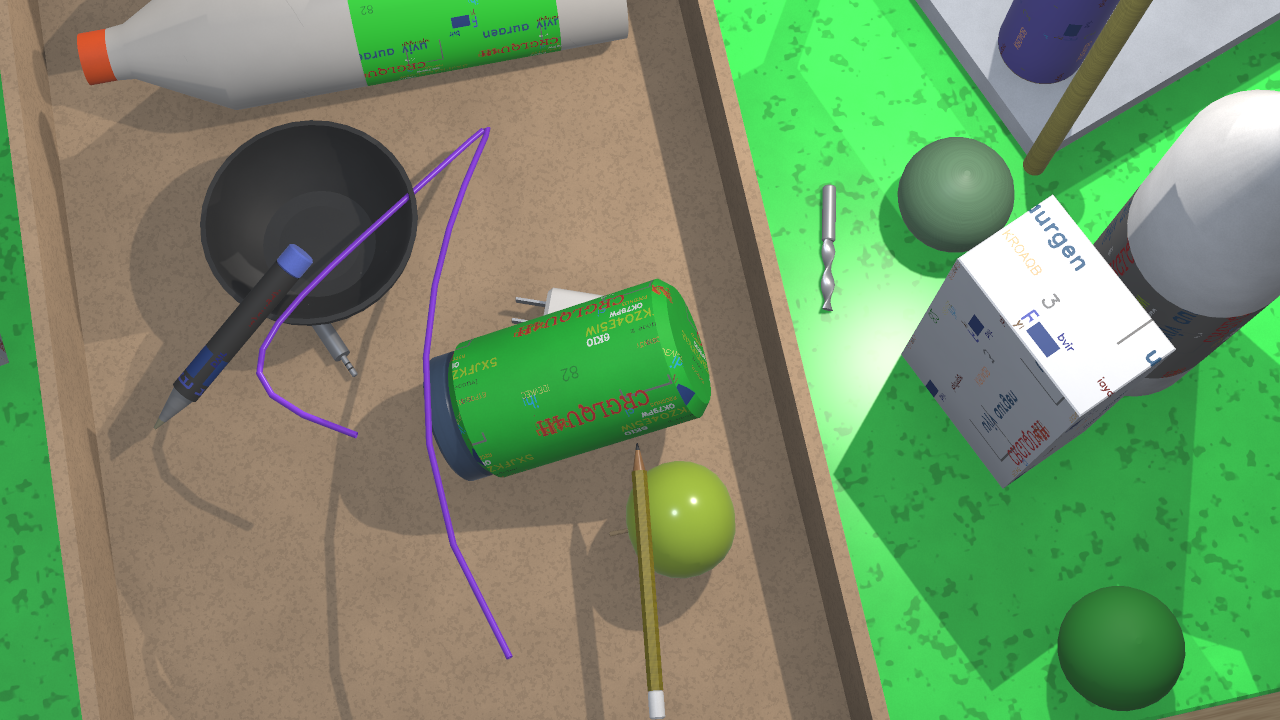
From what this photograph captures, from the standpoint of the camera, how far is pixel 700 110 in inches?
42.34

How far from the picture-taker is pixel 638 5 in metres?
1.094

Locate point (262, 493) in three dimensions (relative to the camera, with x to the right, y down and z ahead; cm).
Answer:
(-21.3, 7.5, 100.6)

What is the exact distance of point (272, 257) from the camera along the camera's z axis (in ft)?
3.398

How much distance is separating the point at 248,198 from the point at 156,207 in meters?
0.061

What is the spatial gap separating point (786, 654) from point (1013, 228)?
27.3cm

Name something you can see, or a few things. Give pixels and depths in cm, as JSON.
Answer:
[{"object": "ball", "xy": [1121, 648], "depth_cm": 93.0}, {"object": "pencil", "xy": [647, 588], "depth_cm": 93.5}]

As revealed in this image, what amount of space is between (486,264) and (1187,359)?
39.8 centimetres

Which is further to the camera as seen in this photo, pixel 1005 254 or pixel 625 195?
pixel 625 195

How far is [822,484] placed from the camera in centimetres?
94.1

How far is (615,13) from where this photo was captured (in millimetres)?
1024

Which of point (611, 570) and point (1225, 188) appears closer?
point (1225, 188)

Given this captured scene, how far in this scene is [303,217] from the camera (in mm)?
1043

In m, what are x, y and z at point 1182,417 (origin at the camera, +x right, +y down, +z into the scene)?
(0.314, 0.033, 1.033)

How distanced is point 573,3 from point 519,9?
0.102 feet

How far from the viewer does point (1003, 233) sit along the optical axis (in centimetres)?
87.9

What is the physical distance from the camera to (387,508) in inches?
39.57
